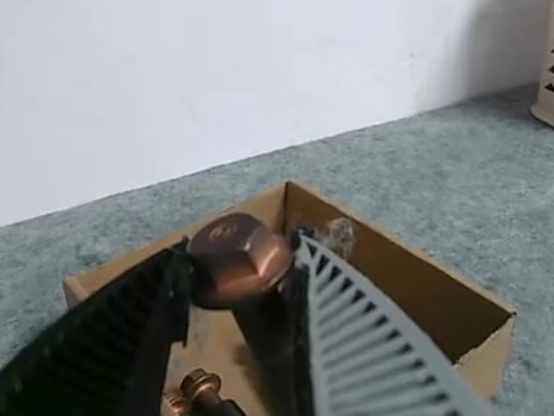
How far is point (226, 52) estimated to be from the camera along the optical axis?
0.472m

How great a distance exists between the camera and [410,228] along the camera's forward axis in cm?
44.2

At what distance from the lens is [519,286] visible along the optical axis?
38.9 centimetres

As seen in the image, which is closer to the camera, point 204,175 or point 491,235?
point 491,235

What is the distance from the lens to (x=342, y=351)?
0.093 m

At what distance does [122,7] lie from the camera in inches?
16.27

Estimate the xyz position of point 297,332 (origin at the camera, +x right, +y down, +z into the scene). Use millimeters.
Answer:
(3, 19, 100)

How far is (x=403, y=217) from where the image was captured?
45.4 centimetres

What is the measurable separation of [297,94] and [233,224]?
41.9cm

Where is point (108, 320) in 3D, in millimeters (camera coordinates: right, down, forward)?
(-27, 18, 102)

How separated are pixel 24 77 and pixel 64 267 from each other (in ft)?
0.422

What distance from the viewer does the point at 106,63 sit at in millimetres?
427

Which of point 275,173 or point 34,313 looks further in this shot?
point 275,173

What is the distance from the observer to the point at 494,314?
0.986 feet

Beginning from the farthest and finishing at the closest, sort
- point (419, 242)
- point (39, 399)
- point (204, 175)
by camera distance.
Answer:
point (204, 175) > point (419, 242) > point (39, 399)

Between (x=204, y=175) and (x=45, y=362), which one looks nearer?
(x=45, y=362)

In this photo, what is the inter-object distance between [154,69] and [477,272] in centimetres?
25.8

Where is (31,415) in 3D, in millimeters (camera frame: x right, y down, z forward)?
(-32, 27, 82)

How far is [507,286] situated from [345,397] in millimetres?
331

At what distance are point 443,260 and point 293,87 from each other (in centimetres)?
19.3

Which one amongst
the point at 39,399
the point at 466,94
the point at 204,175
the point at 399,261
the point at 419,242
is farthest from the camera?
the point at 466,94

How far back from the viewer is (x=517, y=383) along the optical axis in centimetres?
32.8

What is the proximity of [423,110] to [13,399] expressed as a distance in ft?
1.853
